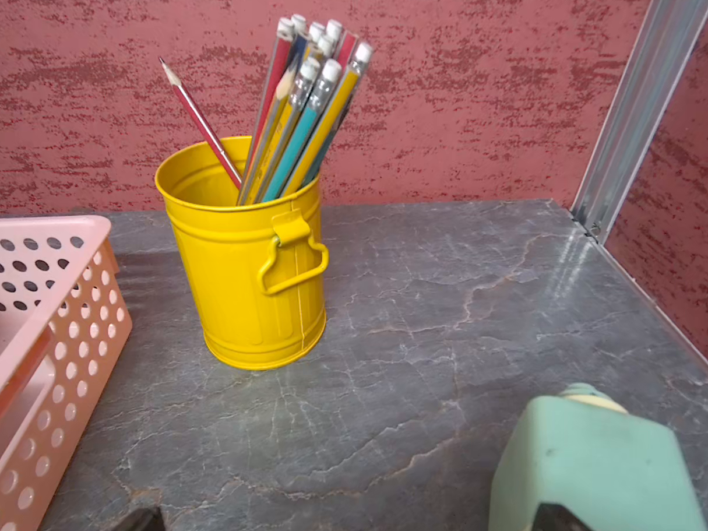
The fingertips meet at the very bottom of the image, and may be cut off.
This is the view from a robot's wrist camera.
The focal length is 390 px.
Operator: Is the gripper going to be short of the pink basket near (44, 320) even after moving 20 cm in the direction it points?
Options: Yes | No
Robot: No
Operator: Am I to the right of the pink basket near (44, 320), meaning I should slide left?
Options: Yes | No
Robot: Yes
